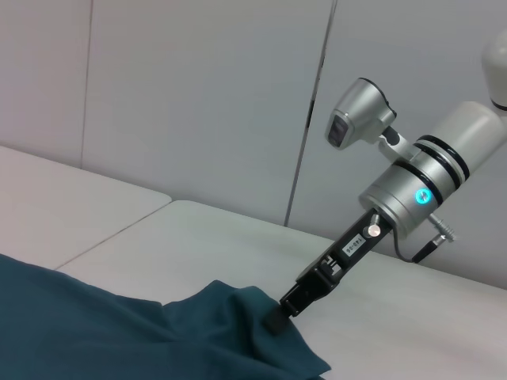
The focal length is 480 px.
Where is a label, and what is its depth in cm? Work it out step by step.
Location: (352, 245)
Edge pixels: (345, 253), (362, 236)
Size in pixels = √((362 - 345)² + (253 - 236)²) = 24 px
Actual size ≈ 2.1 cm
Depth = focal length · actual size / size in pixels = 480 · 2.1 / 24 = 42.0 cm
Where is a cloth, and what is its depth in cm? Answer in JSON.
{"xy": [66, 328], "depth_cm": 43.6}
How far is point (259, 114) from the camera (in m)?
0.76
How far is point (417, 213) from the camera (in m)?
0.43
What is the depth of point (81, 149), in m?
0.87
